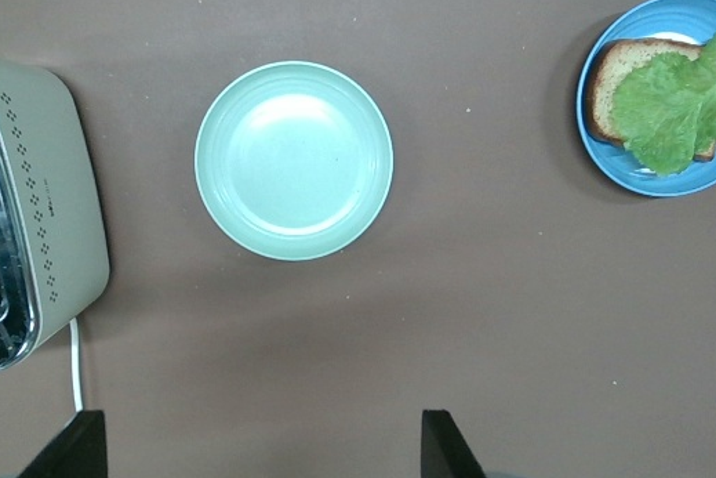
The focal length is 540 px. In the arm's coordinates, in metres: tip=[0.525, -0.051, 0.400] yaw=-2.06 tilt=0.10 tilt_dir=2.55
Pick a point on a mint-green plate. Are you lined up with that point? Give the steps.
Mint-green plate: at (294, 162)
Where the gripper would land: (293, 205)
Offset right in the image ≈ 0.002 m
Offset up in the image ≈ 0.045 m
Image right, in the arm's axes = (cos(yaw), sin(yaw)) = (cos(-2.06), sin(-2.06)) = (-0.470, -0.883)
Image up, in the arm's axes = (-sin(yaw), cos(yaw)) = (0.883, -0.470)
Move = offset right × image right + offset up × image up = 0.002 × (-0.470, -0.883) + 0.045 × (0.883, -0.470) = (0.039, -0.023) m
New position = tip + move = (0.525, -0.051) + (0.039, -0.023) = (0.564, -0.074) m
Distance to move = √(0.039² + (-0.023)²) = 0.045 m
Lined up (within 0.02 m)? 0.045 ≥ 0.02, so no
